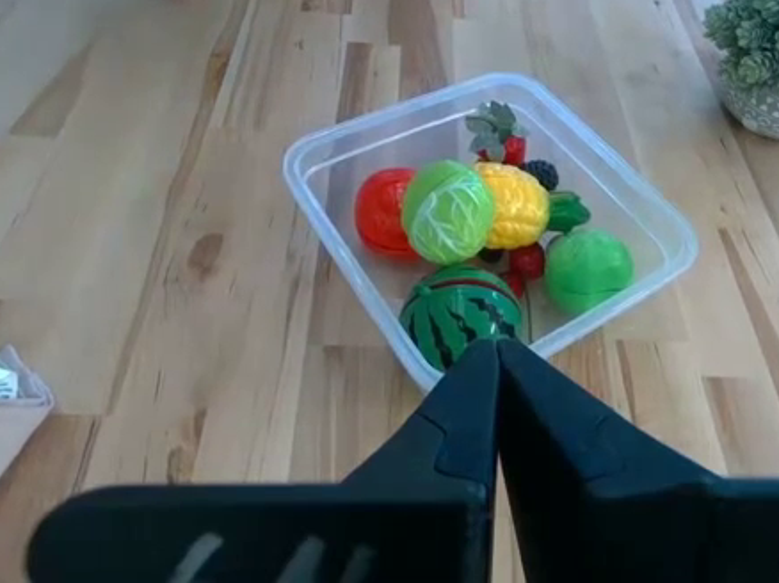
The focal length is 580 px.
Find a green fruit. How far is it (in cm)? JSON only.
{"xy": [449, 203], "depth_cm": 28.4}
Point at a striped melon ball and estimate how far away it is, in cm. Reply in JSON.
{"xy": [461, 308], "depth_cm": 27.5}
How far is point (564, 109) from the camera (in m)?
0.369
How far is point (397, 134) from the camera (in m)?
0.366
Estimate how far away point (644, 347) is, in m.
0.353
